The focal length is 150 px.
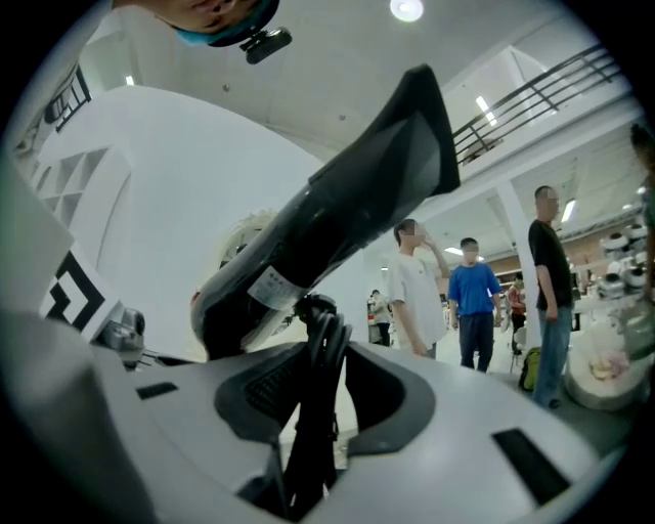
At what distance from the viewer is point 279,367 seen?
0.066 metres

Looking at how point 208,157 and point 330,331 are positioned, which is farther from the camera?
point 208,157

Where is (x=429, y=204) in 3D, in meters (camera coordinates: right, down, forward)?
(1.833, -1.081, 2.411)

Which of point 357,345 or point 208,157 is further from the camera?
point 208,157

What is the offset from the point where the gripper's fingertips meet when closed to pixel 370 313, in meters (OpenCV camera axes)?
(1.182, 1.325, 3.949)

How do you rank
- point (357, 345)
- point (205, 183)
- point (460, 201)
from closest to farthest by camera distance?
point (357, 345) → point (205, 183) → point (460, 201)

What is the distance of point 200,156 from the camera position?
2.096 ft

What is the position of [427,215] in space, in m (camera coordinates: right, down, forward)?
(1.824, -0.891, 2.497)

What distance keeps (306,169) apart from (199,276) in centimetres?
92.2

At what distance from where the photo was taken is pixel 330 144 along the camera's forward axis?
11.804 feet

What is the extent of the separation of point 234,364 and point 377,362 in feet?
0.227

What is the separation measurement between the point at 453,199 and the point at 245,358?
305.1 centimetres

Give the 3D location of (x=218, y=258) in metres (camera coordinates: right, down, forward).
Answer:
(-0.508, -0.024, 0.628)

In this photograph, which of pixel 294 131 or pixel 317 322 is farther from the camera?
pixel 294 131

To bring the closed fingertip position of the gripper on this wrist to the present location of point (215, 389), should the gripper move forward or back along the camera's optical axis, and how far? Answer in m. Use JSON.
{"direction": "back", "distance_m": 0.067}

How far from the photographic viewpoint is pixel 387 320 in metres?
3.890

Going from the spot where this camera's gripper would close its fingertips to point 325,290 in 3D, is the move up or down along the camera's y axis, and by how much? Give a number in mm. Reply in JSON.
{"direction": "down", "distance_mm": 97}

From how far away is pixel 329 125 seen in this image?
303.5 centimetres

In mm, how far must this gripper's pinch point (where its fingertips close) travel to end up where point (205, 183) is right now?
964

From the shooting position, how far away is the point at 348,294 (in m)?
0.930

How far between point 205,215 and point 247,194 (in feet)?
0.796

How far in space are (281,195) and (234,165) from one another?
34.5cm

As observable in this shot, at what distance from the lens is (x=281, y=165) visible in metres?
0.881

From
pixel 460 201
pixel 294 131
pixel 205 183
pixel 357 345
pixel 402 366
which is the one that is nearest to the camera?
pixel 402 366

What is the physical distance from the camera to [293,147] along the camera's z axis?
3.164ft

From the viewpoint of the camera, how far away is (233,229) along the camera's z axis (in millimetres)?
678

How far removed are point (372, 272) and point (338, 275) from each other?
4.323 meters
